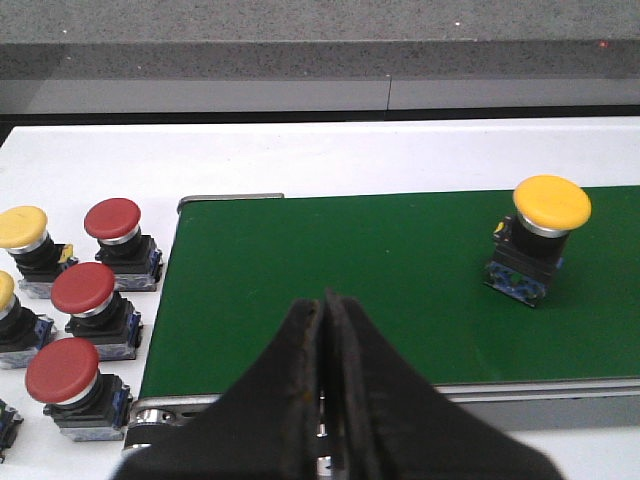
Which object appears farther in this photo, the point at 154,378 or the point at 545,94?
the point at 545,94

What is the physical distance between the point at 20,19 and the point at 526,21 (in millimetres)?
513

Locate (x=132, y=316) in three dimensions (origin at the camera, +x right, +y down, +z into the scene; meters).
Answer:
(-0.133, 0.070, 0.349)

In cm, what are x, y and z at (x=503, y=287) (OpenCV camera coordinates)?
(11.2, 4.3, 30.3)

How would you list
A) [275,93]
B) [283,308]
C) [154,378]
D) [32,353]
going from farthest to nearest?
[275,93] > [32,353] > [283,308] > [154,378]

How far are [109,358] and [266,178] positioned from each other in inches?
8.45

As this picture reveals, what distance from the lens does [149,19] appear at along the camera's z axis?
0.504 metres

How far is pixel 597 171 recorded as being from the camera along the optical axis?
48.3cm

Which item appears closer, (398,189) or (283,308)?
(283,308)

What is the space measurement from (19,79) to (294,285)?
15.62 inches

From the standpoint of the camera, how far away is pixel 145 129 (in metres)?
0.537

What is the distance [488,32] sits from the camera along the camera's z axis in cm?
48.1

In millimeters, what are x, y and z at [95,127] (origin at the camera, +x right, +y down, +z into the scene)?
(-246, -98, 539)

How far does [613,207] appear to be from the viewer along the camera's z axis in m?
0.355

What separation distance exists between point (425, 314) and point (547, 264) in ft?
0.245

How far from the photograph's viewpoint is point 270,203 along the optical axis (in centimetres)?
36.4

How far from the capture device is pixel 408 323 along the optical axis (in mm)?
292

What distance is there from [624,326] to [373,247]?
0.506 ft

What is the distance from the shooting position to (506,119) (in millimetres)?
545

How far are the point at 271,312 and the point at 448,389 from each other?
0.110m

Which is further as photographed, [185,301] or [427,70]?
[427,70]

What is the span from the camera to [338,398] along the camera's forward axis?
0.096 metres

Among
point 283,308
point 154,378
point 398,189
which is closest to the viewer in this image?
point 154,378
